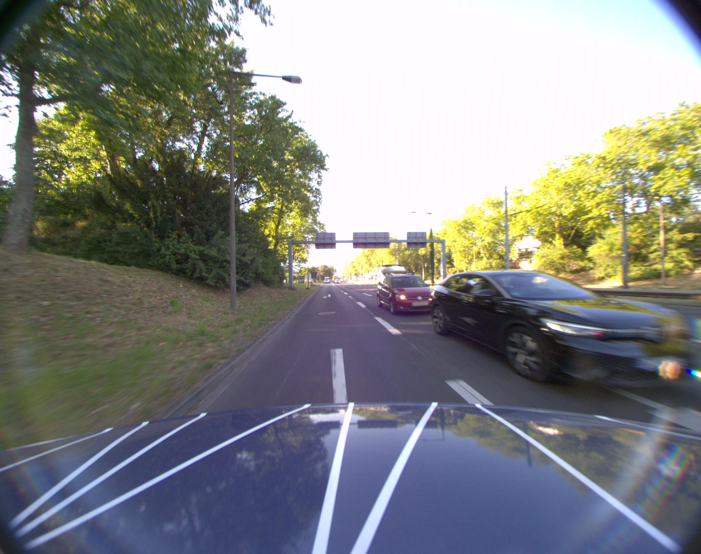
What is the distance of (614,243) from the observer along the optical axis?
102 feet

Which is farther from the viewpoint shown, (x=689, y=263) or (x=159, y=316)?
(x=689, y=263)

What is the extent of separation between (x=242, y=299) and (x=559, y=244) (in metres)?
51.6

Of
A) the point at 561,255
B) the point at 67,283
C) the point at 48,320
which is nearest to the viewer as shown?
the point at 48,320

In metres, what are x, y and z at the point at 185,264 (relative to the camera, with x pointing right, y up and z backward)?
(-7.99, 0.72, -11.82)

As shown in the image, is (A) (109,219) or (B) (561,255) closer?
(A) (109,219)

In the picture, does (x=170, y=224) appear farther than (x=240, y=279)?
No

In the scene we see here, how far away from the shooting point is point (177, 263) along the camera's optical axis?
472 inches

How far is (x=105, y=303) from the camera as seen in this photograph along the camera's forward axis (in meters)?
6.54

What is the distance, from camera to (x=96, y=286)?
7132 millimetres

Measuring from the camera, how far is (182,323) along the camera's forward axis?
7.38m

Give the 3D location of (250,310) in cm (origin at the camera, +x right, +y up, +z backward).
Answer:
(-462, -142, -1123)

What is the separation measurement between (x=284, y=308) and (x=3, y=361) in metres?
8.77

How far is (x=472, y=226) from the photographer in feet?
196

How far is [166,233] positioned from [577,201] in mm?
50945

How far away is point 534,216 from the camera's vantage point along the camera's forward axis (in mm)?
38204

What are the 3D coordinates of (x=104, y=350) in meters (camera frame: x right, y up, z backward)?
(-4.91, -1.41, -4.88)

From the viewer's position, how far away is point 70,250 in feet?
34.2

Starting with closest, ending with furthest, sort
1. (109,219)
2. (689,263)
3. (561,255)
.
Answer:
(109,219)
(689,263)
(561,255)

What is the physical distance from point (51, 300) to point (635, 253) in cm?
5187

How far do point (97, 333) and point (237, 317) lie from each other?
443 cm

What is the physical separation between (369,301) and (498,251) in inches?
2539

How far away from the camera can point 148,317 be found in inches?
277
